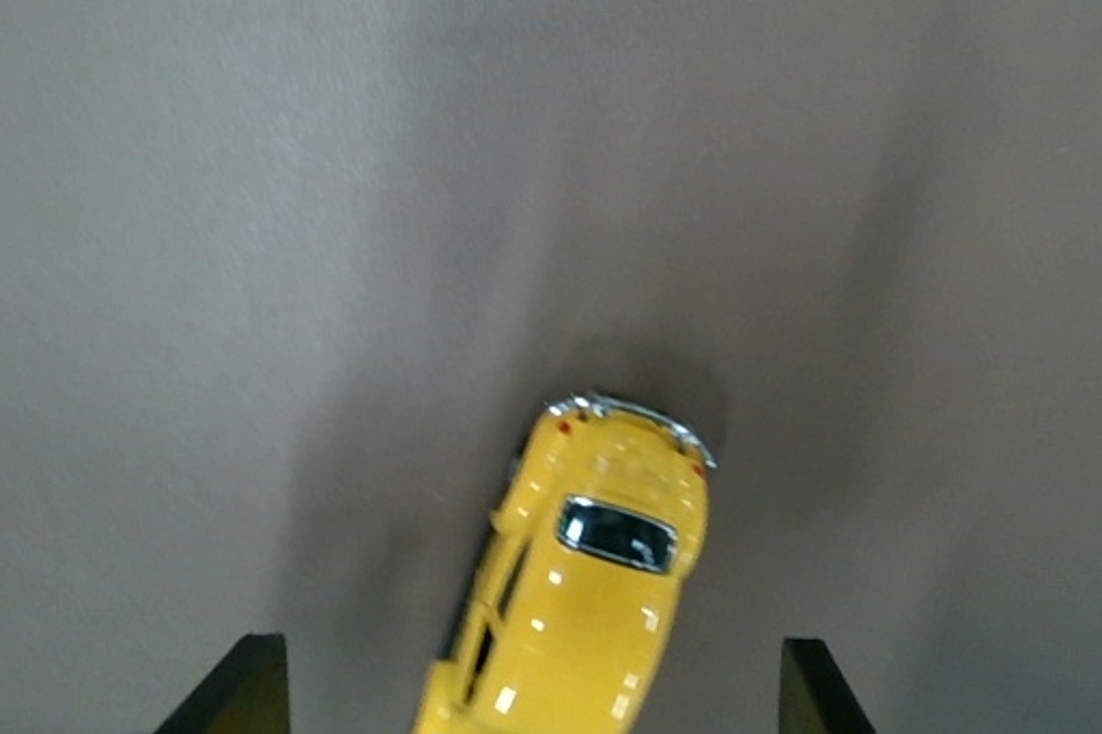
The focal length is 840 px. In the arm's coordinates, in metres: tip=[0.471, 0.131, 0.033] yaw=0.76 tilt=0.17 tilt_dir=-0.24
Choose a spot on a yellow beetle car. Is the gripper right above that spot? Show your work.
Yellow beetle car: at (543, 674)
Where the gripper would land: (535, 621)
Gap right in the picture ≈ 0.002 m
Gap up in the picture ≈ -0.013 m
Picture right, in the arm's axes = (cos(yaw), sin(yaw)) = (cos(0.76), sin(0.76)) = (0.725, 0.689)
Picture up, in the arm's axes = (-sin(yaw), cos(yaw)) = (-0.689, 0.725)
Move = gap right × picture right + gap up × picture up = 0.002 × (0.725, 0.689) + (-0.013) × (-0.689, 0.725) = (0.010, -0.008) m
Target = tip + move = (0.471, 0.131) + (0.010, -0.008) = (0.481, 0.123) m
Length of the move = √(0.010² + (-0.008)²) = 0.013 m
Lined up (within 0.02 m)? 0.013 < 0.02, so yes
